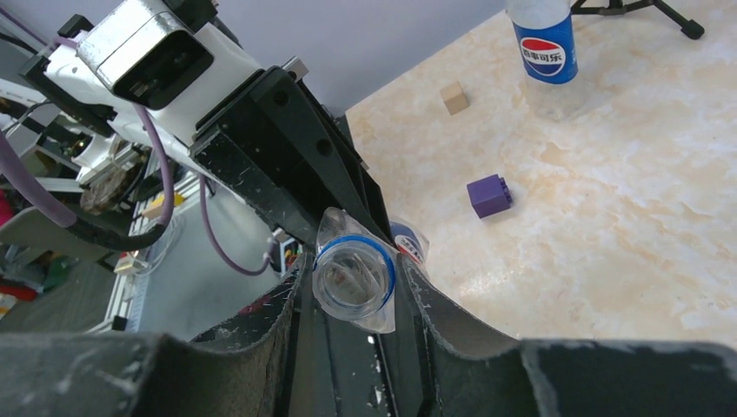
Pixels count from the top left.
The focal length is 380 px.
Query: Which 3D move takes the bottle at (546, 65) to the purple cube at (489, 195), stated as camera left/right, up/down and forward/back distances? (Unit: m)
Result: left: 0.053 m, then down: 0.139 m, then forward: 0.027 m
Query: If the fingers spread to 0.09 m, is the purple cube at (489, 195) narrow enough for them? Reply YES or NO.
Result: YES
